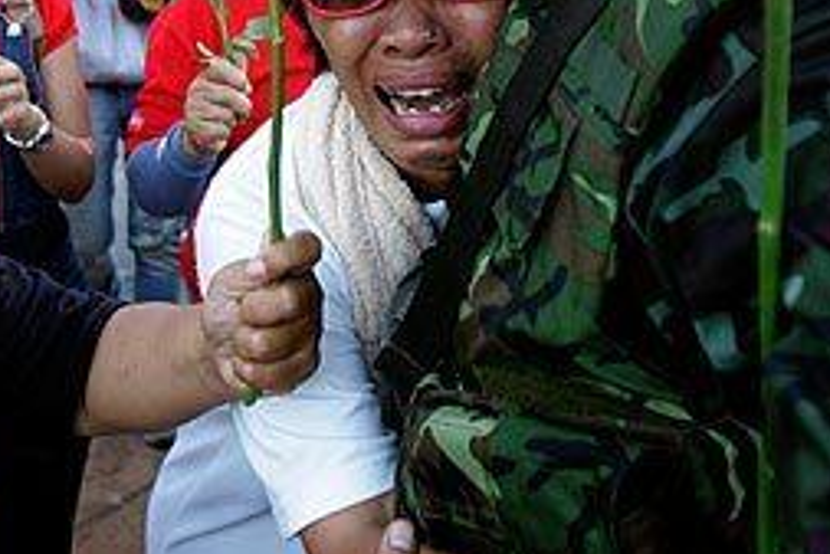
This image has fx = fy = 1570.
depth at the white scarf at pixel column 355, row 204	1.26 m
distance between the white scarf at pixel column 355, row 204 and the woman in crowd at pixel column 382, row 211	0.02 m
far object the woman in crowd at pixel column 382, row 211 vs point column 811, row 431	the woman in crowd at pixel column 382, row 211
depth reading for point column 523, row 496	0.96 m
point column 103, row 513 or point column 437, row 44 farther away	point column 103, row 513
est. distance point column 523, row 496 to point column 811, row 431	0.25 m
